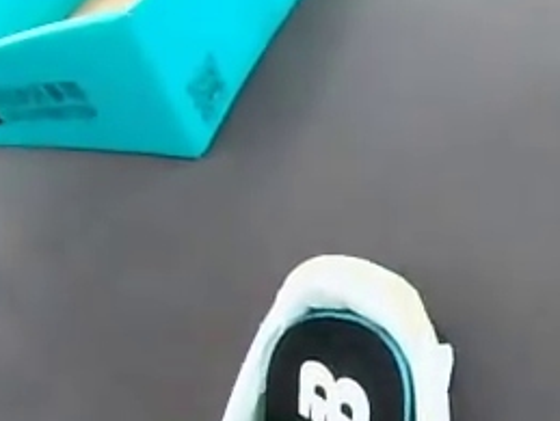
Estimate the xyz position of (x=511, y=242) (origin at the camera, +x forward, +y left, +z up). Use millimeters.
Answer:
(258, -143, -17)

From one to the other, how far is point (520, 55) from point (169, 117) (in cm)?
29.1

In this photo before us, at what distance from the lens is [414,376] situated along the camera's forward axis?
14.2 cm

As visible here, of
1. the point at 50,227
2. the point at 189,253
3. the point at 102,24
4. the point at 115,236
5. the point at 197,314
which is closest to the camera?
the point at 102,24

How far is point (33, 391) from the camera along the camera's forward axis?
0.288 m

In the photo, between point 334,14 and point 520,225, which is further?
point 334,14

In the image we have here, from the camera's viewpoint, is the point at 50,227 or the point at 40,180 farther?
the point at 40,180

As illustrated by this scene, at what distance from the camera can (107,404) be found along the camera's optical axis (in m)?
0.268

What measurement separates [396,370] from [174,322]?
178mm

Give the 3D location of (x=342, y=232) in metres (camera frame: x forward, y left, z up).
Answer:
(0.289, -0.040, -0.014)

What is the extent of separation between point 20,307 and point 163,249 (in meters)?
0.143

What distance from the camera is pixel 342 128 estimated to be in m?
0.335

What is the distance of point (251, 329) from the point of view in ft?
0.884

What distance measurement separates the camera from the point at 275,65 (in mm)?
392

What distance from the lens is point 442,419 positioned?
13.9 centimetres

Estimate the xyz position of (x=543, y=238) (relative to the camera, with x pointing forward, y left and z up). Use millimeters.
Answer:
(254, -165, -13)

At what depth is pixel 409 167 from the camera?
0.304m

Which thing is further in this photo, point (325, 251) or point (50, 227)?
point (50, 227)

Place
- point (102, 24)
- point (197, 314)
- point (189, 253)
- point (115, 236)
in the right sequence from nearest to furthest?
point (102, 24) < point (197, 314) < point (189, 253) < point (115, 236)

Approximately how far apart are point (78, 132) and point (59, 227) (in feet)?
0.272

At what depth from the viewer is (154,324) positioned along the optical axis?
288 millimetres

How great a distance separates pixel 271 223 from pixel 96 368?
0.157 meters

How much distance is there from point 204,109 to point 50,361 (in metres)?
0.217
